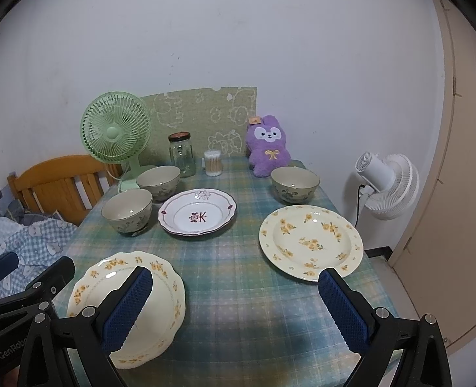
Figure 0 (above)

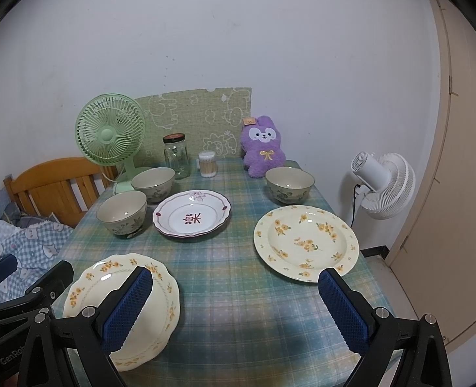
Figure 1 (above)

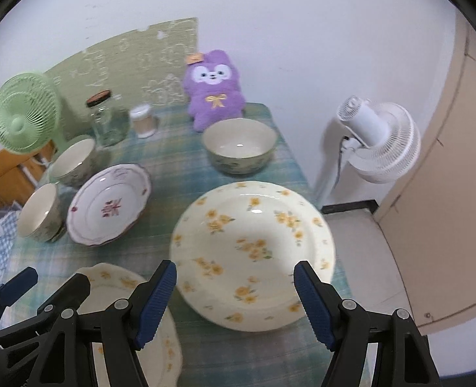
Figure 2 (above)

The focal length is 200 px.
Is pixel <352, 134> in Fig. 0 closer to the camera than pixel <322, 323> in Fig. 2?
no
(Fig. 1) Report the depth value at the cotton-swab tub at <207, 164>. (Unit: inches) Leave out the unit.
24.5
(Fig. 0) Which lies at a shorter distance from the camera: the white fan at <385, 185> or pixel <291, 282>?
pixel <291, 282>
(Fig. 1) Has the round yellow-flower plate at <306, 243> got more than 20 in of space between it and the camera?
no
